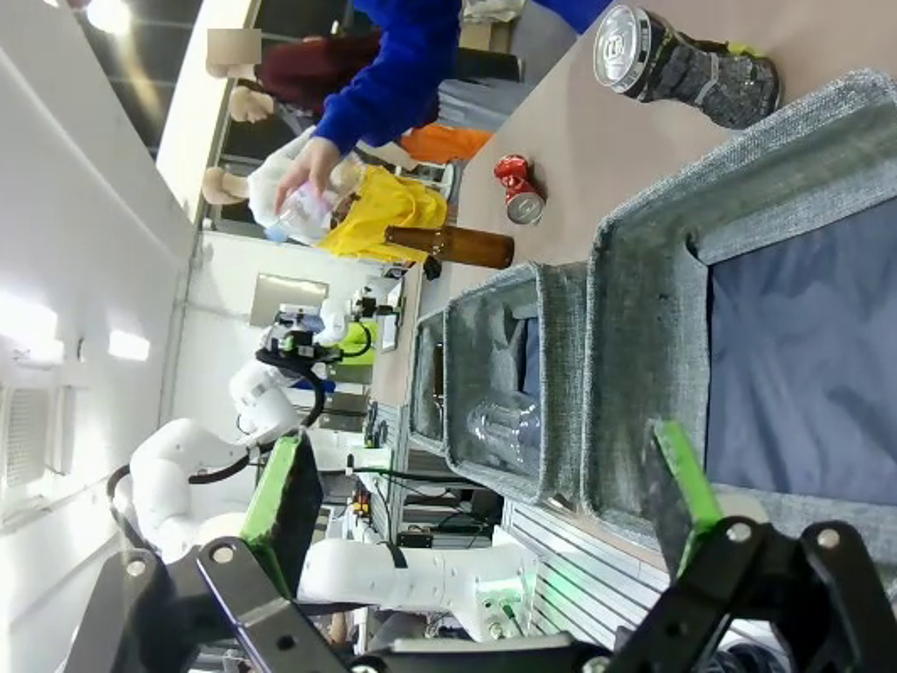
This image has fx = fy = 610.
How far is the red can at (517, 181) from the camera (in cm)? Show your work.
Physical span ≈ 9.9 cm
Edges: (509, 156), (530, 222)
Span in pixels = √((530 - 509)² + (222 - 156)²) = 69 px
Depth = focal length × physical span / span in pixels = 610 × 9.9 / 69 = 87.5 cm
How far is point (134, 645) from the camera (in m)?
0.08
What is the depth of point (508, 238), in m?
0.92
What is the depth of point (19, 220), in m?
2.25
